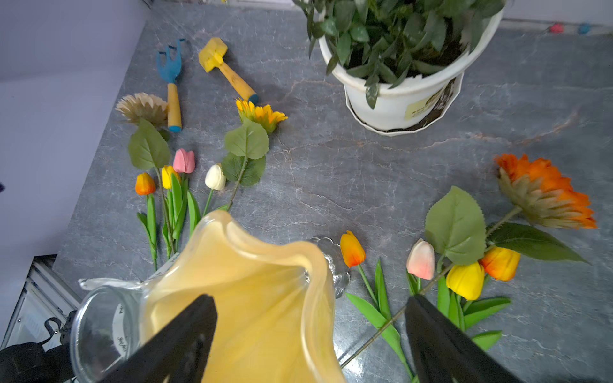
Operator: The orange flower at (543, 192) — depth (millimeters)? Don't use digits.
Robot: Two hundred twenty millimetres.
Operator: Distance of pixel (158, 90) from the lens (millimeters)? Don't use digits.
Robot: Five hundred sixteen millimetres.
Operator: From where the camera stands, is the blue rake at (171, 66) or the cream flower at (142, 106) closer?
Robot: The cream flower.
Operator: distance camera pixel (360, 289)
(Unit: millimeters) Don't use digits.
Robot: Three hundred seventeen millimetres.
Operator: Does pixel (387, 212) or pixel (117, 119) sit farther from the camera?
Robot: Pixel (117, 119).
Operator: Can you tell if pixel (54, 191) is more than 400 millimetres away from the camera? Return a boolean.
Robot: True
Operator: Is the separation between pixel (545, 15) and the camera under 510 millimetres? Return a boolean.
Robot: True
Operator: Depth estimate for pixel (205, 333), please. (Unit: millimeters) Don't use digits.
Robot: Eighty-nine millimetres.
